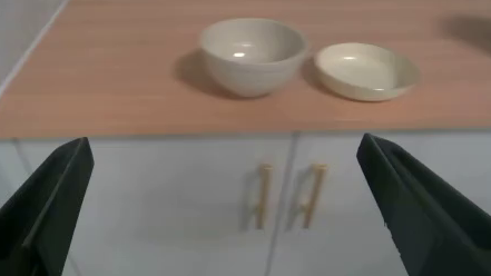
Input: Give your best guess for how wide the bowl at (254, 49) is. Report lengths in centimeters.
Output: About 12.2 centimeters
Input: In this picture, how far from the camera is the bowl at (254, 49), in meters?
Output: About 0.541 meters
